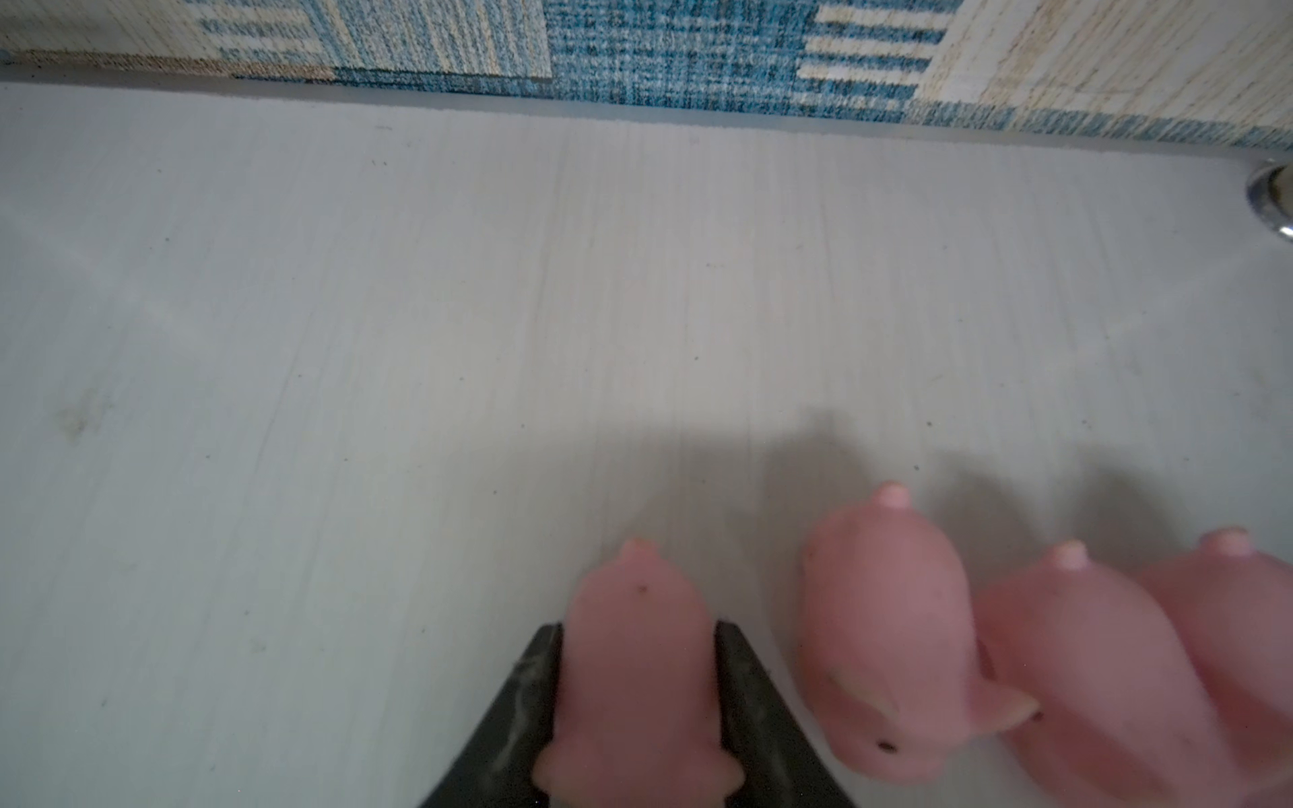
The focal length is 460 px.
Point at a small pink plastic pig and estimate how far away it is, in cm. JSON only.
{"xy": [900, 697], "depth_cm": 8.0}
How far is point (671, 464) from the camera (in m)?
0.115
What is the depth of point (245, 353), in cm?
12.4
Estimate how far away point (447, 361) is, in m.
0.124
